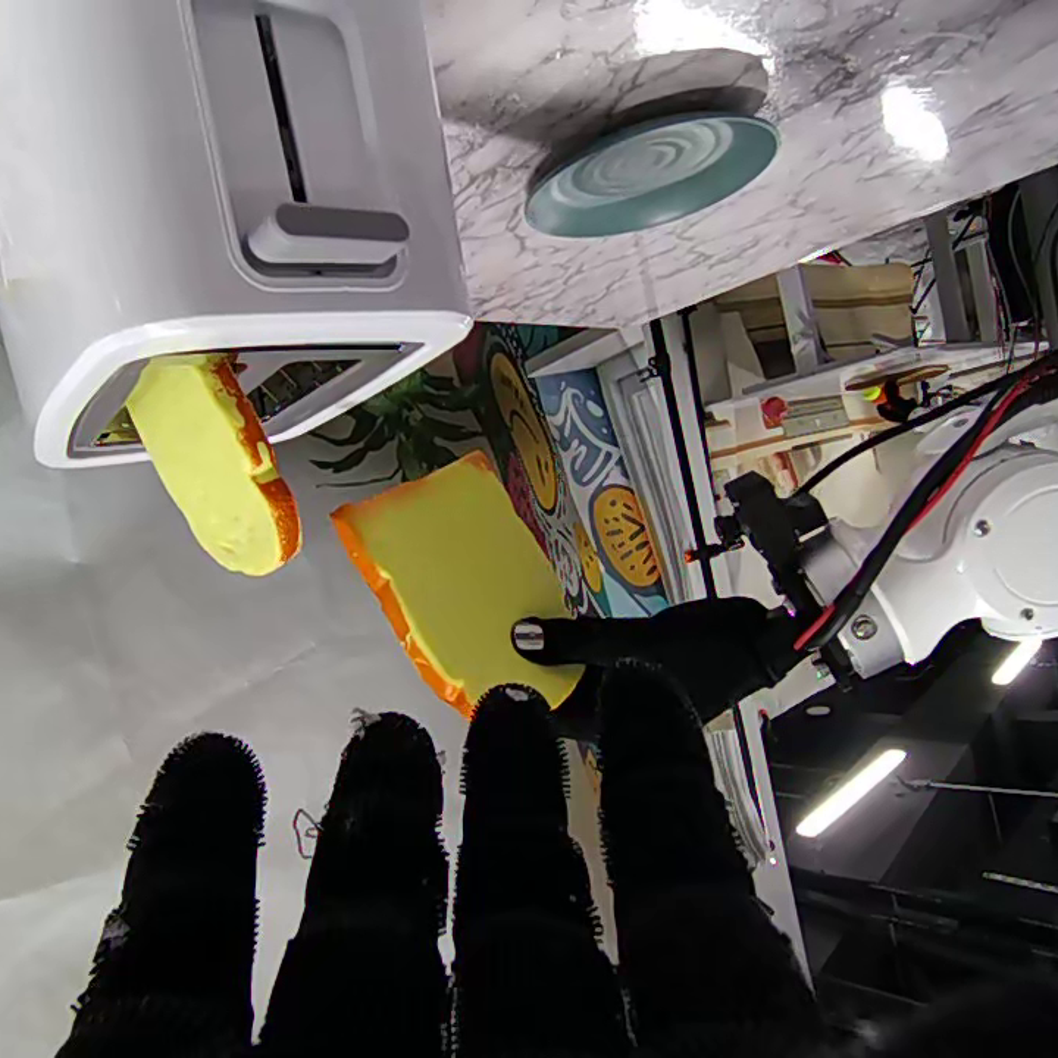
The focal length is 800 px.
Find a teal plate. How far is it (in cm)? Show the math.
Pixel: (675, 163)
Opposite edges: (526, 211), (778, 136)
Apparent size = sqrt((778 - 526)^2 + (211 - 136)^2) = 263 px
True size ≈ 17.9 cm
Distance = focal length * true size / apparent size = 800 * 17.9 / 263 = 54.4 cm
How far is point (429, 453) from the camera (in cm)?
120.1
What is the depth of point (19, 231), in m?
0.27
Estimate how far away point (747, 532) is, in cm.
39.9
